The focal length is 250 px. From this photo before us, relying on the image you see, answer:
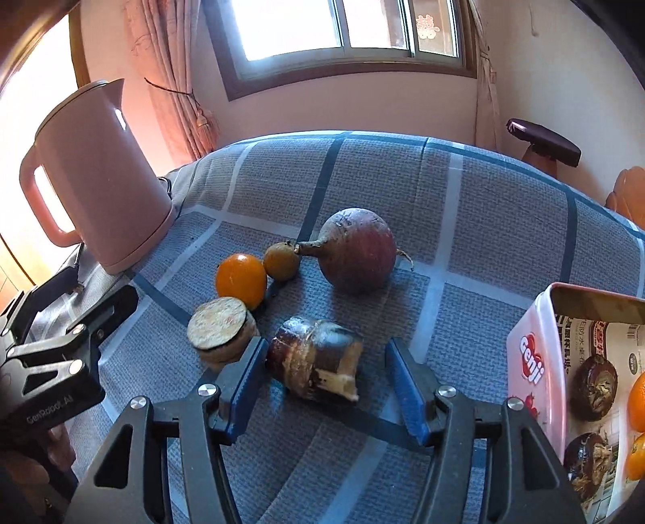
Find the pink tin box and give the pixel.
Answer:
(536, 362)

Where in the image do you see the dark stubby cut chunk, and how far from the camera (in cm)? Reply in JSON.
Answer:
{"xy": [315, 369], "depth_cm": 9.8}

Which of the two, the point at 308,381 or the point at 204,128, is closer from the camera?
the point at 308,381

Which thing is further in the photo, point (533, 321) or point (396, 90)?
point (396, 90)

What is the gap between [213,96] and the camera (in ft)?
2.223

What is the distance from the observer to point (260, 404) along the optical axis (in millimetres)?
120

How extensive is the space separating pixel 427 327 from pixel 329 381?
7.0 centimetres

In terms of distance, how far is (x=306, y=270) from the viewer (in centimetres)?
18.0

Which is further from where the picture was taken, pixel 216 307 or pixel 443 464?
pixel 216 307

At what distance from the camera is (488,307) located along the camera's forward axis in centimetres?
13.4

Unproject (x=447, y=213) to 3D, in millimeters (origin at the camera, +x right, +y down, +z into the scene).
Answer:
(87, -46, 158)

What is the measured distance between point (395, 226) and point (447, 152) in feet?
0.253

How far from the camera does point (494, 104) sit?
1.245m

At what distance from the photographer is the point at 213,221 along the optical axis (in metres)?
0.235

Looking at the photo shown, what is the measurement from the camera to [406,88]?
105.9 centimetres

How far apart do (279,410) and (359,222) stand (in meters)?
0.111

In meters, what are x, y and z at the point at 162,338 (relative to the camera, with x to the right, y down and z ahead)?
(-0.126, 0.047, 0.157)

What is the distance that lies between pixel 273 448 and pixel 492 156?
0.248 m

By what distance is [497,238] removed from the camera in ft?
0.468
